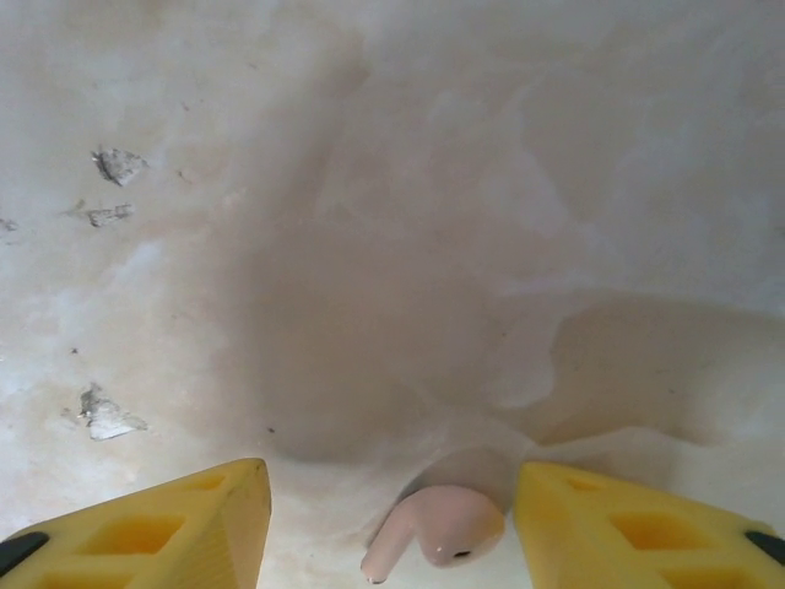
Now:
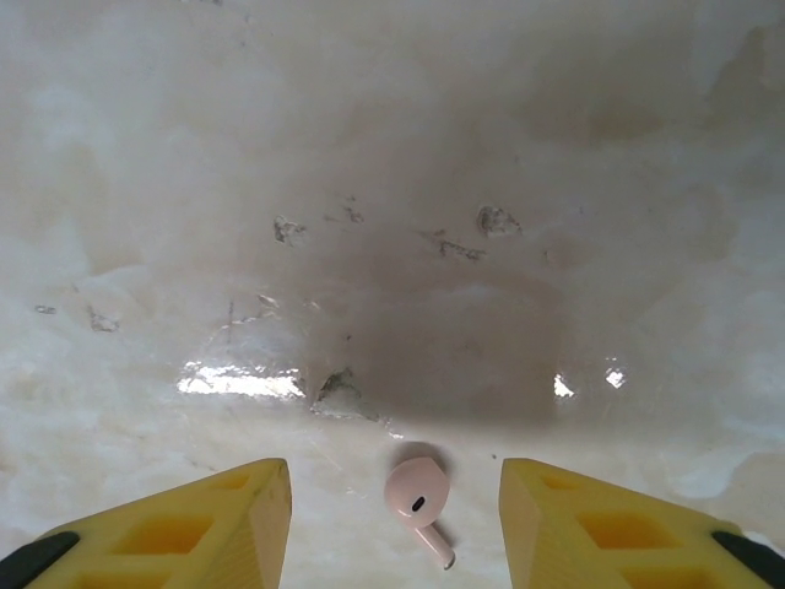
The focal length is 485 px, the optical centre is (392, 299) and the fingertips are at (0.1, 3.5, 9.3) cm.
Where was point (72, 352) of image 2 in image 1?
out of view
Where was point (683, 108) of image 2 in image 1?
out of view
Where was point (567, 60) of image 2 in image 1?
out of view
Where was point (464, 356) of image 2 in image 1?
[177, 327]
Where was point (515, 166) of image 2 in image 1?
[98, 93]
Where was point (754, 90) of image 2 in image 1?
out of view
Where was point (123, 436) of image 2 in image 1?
out of view
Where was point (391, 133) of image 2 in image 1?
out of view
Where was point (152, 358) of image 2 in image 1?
out of view
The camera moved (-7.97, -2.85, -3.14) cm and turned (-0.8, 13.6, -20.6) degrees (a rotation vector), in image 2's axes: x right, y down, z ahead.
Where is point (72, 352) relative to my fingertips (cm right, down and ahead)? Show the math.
In image 1: out of view, so can't triangulate
Depth ≈ 12.5 cm
Right of the camera ≈ -8.4 cm
Down from the camera ≈ 1.4 cm
From the fingertips = (right, down, depth) − fingertips = (-8.4, 1.4, 12.5) − (0.1, 3.5, 9.3) = (-8.5, -2.1, 3.2) cm
Between the fingers? no
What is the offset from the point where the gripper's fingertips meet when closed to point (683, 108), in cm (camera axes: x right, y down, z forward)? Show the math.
In image 1: out of view, so can't triangulate
Depth ≈ 9.6 cm
Right of the camera ≈ 5.9 cm
Down from the camera ≈ -3.9 cm
From the fingertips = (right, down, depth) − fingertips = (5.9, -3.9, 9.6) − (0.1, 3.5, 9.3) = (5.8, -7.4, 0.3) cm
Between the fingers? no
